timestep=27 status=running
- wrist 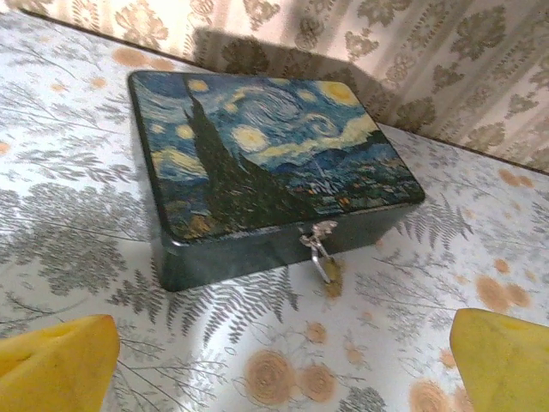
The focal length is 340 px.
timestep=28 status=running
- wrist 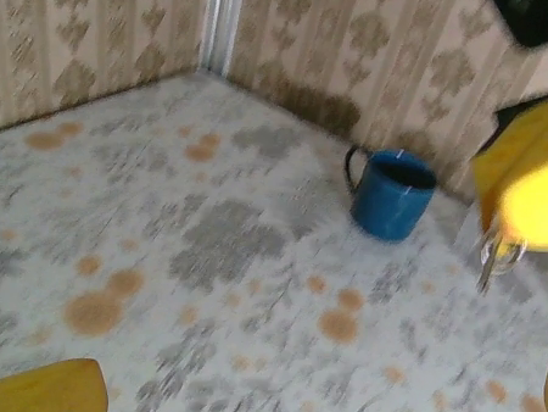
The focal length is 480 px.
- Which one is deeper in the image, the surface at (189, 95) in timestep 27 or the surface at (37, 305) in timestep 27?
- My answer is the surface at (189, 95) in timestep 27.
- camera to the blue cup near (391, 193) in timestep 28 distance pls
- I'd estimate 529 millimeters.
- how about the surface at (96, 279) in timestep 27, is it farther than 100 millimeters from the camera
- Yes.
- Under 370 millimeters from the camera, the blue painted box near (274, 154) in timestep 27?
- Yes.
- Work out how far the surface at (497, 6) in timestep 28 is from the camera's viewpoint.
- Depth: 188 millimeters.
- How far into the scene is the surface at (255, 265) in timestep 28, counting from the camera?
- Somewhere near 501 millimeters.
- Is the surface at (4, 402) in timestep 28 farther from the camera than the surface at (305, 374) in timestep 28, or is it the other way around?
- The surface at (305, 374) in timestep 28 is deeper.
